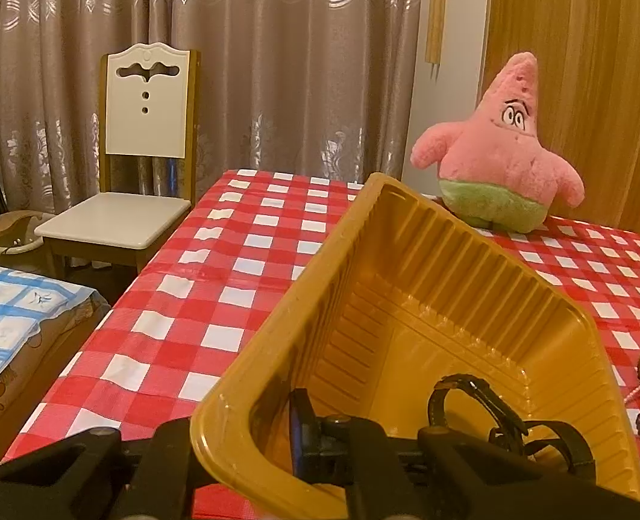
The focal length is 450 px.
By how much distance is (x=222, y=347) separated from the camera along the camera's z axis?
30.6cm

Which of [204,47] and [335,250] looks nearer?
[335,250]

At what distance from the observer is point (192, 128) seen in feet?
4.516

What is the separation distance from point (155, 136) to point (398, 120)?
798mm

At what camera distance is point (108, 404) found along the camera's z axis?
0.242m

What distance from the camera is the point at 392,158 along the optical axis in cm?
145.2

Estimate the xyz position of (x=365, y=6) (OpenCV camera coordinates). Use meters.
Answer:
(0.159, -0.786, 1.237)

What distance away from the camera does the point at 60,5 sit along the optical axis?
4.109 ft

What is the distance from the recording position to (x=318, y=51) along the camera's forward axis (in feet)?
4.441

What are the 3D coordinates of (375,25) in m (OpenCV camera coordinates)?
(0.191, -0.741, 1.281)

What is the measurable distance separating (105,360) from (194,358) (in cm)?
6.2

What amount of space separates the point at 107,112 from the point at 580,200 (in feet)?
4.721

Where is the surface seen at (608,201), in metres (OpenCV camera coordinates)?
(0.485, -0.104, 0.635)

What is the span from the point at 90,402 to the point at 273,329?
0.170m

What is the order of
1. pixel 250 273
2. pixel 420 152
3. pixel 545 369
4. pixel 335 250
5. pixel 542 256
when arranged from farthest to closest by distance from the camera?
pixel 420 152, pixel 542 256, pixel 250 273, pixel 545 369, pixel 335 250

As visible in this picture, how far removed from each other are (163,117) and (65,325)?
0.855 metres

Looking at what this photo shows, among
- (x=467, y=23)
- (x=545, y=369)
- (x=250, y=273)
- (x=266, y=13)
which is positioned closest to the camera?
(x=545, y=369)

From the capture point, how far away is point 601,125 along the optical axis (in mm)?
582

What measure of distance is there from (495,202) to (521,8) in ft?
0.970

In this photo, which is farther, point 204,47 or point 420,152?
point 204,47

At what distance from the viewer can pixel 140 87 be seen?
1335 mm

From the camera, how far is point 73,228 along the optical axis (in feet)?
3.942

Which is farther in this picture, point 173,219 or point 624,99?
point 173,219
